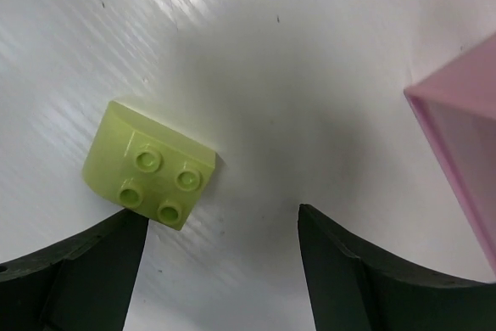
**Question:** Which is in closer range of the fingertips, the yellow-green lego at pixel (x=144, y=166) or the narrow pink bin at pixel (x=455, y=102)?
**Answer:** the yellow-green lego

